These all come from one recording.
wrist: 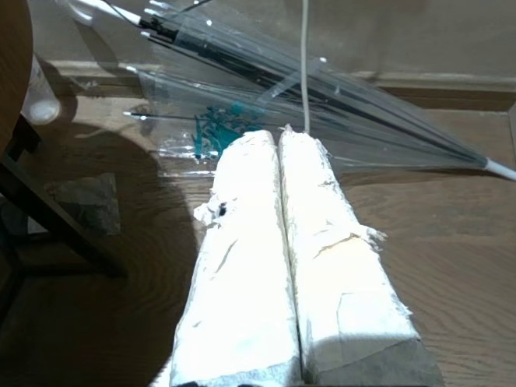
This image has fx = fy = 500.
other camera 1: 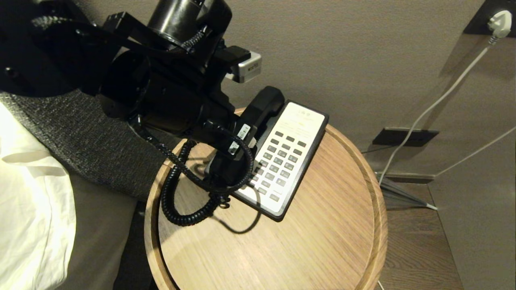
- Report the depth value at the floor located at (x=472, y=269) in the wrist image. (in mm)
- That's 748 mm.
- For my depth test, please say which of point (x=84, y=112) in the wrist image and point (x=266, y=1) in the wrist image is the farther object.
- Point (x=84, y=112) in the wrist image is more distant.
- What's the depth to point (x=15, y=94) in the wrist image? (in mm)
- 322 mm from the camera.
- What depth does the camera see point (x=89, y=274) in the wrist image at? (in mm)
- Maybe 720 mm.
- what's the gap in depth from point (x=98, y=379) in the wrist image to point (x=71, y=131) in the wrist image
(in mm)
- Roughly 126 mm farther from the camera.
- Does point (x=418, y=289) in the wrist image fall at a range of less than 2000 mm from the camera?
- yes
